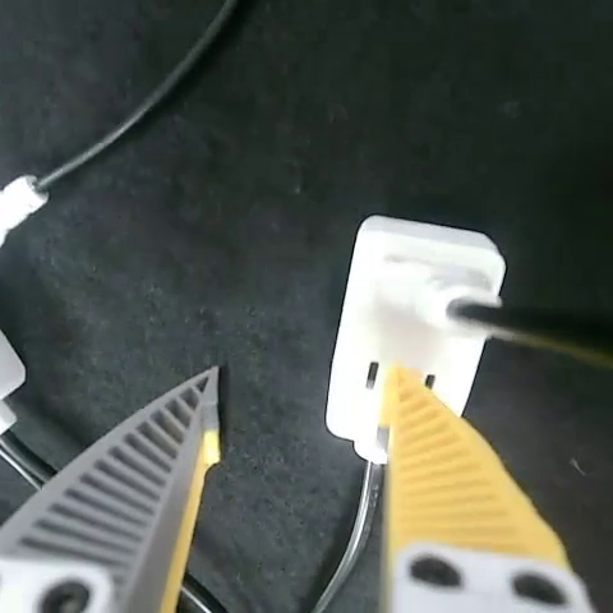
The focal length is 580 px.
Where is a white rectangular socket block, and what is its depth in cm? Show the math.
Position in the image: (404, 261)
Edge pixels: (339, 329), (479, 357)
Apparent size = √((479 - 339)² + (357 - 329)²) = 143 px
Actual size ≈ 3.1 cm
Depth = focal length · actual size / apparent size = 580 · 3.1 / 143 = 12.6 cm
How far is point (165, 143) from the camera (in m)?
0.142
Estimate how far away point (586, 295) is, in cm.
13.0
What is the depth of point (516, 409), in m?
0.141
